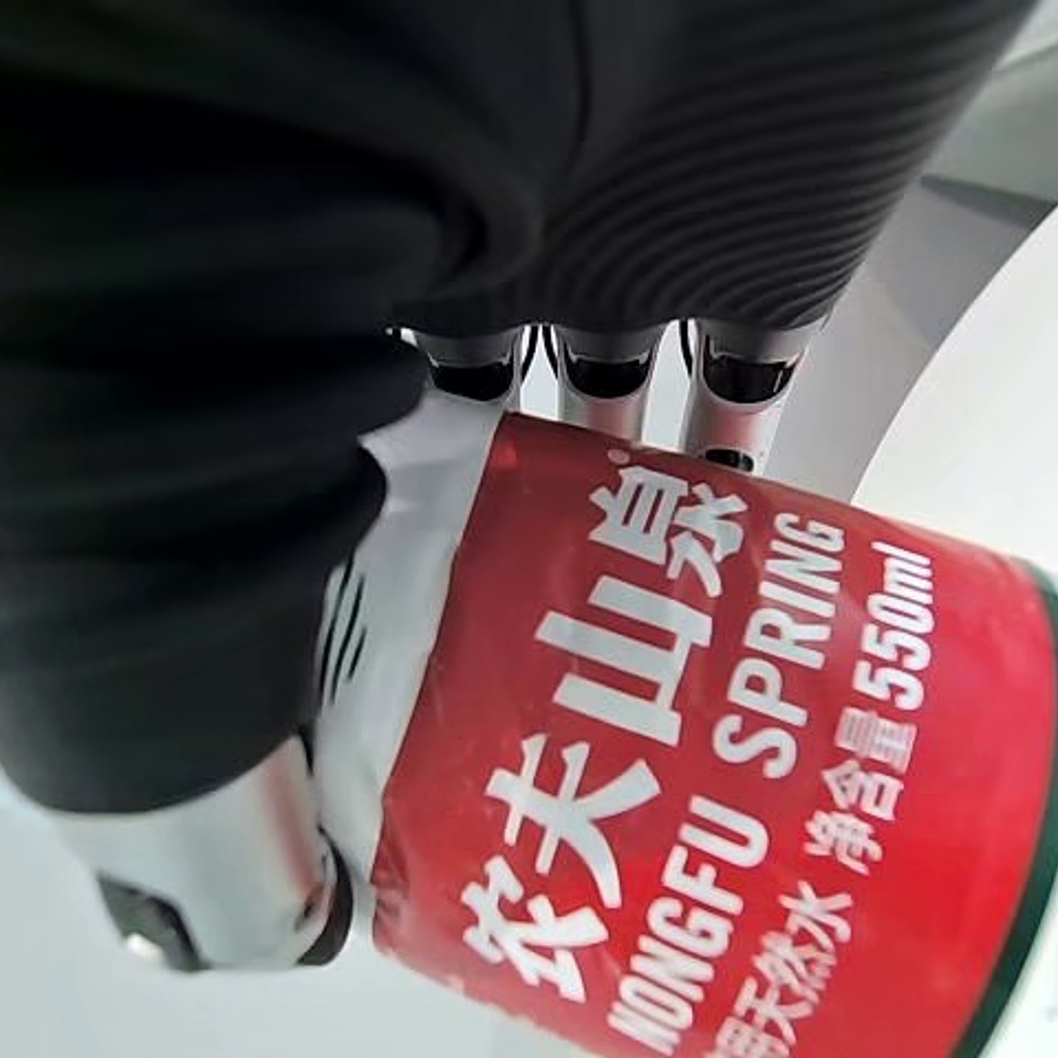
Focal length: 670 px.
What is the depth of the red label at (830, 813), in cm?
7.4
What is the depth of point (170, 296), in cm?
4.0
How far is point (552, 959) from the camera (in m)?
0.08
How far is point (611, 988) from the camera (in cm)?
7.7
